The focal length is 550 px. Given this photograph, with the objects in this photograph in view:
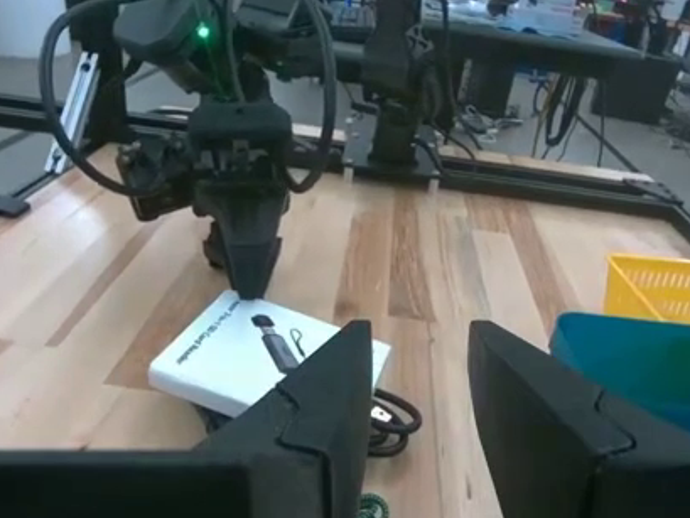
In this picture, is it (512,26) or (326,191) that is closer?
(326,191)

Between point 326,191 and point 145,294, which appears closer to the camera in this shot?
point 145,294

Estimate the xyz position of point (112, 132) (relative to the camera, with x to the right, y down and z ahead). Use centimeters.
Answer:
(-29.2, -15.9, 69.9)

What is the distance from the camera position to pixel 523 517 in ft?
0.260

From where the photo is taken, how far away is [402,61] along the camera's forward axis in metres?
0.597

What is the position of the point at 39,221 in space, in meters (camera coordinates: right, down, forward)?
(-0.280, -0.034, 0.515)

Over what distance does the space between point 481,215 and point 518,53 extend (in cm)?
60.5

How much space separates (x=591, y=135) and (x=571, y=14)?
3249 mm

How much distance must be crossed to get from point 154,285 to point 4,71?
3787 millimetres

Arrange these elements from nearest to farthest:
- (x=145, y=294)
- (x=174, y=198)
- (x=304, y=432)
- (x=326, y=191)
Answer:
(x=304, y=432) < (x=174, y=198) < (x=145, y=294) < (x=326, y=191)

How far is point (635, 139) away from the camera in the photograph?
4250 mm

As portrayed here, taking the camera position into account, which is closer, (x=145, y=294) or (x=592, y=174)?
(x=145, y=294)

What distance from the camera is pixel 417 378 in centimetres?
38.6

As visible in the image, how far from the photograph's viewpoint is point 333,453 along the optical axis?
6.3cm

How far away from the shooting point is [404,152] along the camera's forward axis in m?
0.681

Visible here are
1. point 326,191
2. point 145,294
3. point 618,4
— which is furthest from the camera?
point 618,4

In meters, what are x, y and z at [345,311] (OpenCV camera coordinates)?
(0.001, 0.042, 0.445)

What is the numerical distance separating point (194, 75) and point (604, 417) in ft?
1.241

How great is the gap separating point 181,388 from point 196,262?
0.639 ft

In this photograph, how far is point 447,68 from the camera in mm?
668

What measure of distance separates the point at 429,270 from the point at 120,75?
44.3cm

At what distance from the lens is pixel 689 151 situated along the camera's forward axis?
4121mm

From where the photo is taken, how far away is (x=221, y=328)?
34.0 cm
